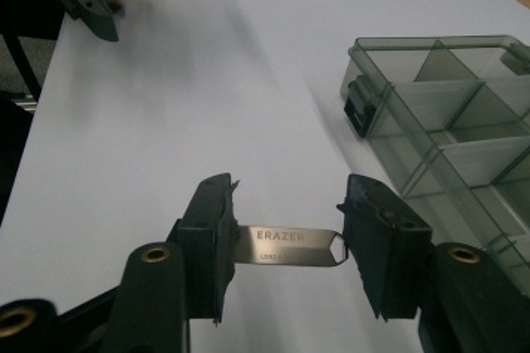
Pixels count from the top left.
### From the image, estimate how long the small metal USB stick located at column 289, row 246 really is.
~0.025 metres

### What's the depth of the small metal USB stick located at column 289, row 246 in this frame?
~0.088 metres

